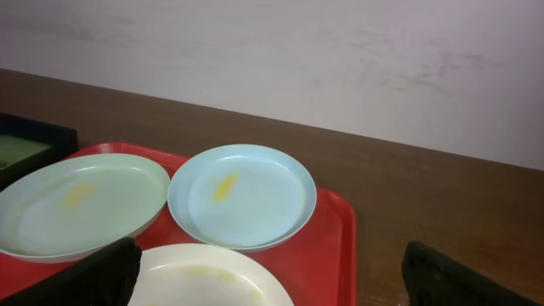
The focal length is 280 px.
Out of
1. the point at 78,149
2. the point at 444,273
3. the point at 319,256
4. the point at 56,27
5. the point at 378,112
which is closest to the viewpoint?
the point at 444,273

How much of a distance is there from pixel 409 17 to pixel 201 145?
17.34 inches

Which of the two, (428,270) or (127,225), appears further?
(127,225)

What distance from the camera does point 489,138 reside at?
1.797ft

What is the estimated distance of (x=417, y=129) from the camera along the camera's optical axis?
1.889ft

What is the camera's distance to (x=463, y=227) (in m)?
0.37

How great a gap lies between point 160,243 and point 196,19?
481 millimetres

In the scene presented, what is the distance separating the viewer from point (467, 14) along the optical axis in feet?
1.53

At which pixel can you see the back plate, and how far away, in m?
(242, 197), 0.364 m

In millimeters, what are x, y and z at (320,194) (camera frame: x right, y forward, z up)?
(70, 384, -59)

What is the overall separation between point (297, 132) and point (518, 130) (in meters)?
0.42

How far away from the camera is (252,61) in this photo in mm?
598

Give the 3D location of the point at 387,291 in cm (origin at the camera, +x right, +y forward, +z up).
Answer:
(11.8, 27.5, -14.1)

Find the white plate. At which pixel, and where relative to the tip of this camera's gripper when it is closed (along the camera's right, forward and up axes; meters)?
(213,276), offset (-0.054, 0.171, -0.086)

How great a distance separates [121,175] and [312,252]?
0.28 meters

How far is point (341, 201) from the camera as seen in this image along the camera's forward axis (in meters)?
0.37

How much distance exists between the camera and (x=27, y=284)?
0.25m

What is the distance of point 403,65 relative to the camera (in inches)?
20.74

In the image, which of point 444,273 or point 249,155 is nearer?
point 444,273
